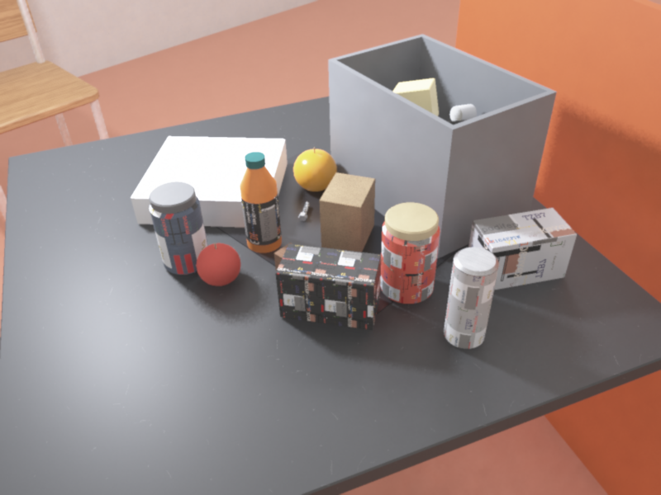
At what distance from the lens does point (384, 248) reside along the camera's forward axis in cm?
81.3

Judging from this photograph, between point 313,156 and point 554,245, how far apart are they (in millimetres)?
426

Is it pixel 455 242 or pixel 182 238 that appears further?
pixel 455 242

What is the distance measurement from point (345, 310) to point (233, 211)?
292 millimetres

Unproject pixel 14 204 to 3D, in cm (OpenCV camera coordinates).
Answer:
(-56.4, -7.7, 107.5)

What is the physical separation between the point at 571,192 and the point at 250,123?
0.678 meters

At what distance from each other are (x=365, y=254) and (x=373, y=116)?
0.248m

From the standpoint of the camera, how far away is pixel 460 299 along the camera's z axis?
0.734 meters

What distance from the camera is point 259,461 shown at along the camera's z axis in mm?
665

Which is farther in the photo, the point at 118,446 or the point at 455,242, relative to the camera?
the point at 455,242

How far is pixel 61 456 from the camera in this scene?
0.675m

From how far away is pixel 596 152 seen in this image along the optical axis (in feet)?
3.637

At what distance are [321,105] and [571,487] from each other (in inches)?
40.40

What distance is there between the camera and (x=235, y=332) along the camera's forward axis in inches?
32.19

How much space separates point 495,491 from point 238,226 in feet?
2.805

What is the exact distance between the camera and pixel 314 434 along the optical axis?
69.1cm

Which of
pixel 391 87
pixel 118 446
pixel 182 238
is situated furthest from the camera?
pixel 391 87

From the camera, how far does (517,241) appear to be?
2.718 ft

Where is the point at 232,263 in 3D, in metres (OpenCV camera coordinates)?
(-0.140, 0.023, 0.864)

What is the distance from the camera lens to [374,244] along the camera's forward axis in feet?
3.143

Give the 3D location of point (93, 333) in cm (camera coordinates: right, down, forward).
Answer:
(-32.3, 11.8, 82.2)

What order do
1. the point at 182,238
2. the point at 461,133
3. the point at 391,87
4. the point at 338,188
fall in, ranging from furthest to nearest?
the point at 391,87 > the point at 338,188 > the point at 182,238 > the point at 461,133
